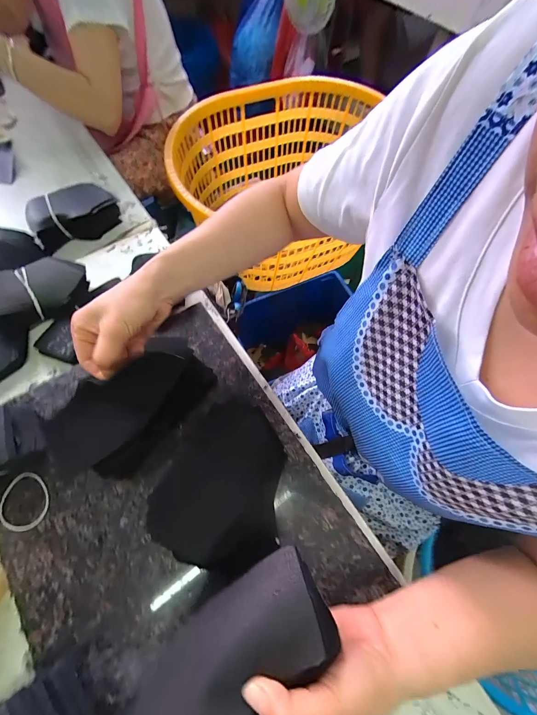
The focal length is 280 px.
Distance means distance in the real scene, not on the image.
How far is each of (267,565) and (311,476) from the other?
0.157 metres

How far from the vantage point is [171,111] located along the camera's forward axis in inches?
31.76

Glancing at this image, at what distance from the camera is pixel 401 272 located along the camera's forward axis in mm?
227

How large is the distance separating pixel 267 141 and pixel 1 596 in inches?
42.75

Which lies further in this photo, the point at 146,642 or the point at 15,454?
the point at 15,454

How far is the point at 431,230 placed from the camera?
0.673 feet

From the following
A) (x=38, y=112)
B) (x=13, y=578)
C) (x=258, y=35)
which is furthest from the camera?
(x=258, y=35)

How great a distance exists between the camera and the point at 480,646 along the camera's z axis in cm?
21.5

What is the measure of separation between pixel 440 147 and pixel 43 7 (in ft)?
3.191

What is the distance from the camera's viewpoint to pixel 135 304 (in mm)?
287

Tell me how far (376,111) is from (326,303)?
752 millimetres

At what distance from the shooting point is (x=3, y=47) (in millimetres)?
526

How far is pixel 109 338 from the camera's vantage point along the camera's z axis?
0.888ft

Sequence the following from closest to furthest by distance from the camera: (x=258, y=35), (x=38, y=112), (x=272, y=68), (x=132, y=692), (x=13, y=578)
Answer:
(x=132, y=692) < (x=13, y=578) < (x=38, y=112) < (x=258, y=35) < (x=272, y=68)

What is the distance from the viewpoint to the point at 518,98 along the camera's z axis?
162mm

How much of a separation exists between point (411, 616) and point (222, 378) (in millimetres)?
315

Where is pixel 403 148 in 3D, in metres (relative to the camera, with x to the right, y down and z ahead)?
(0.095, -0.146, 0.208)

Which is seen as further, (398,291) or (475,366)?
(398,291)

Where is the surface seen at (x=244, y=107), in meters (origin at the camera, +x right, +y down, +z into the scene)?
(-0.062, -0.630, 0.748)

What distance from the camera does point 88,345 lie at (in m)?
0.294

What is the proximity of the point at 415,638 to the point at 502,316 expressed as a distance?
0.813 feet

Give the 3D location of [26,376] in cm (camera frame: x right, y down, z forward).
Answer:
(-35.6, 3.0, 41.4)
